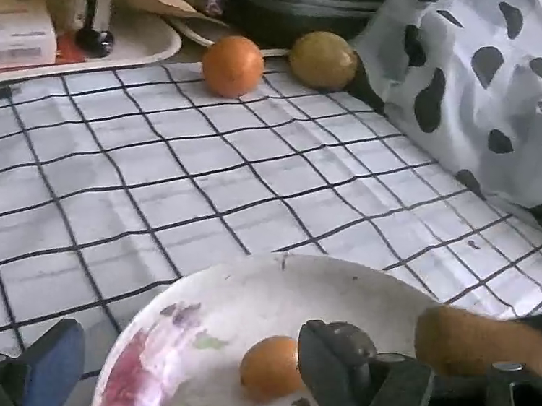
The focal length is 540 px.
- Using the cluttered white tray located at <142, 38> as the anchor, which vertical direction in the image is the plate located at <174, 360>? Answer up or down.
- down
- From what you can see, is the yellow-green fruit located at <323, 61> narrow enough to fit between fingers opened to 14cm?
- yes
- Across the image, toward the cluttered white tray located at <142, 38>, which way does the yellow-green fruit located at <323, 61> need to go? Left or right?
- left
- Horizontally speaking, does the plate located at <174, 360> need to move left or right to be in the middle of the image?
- right
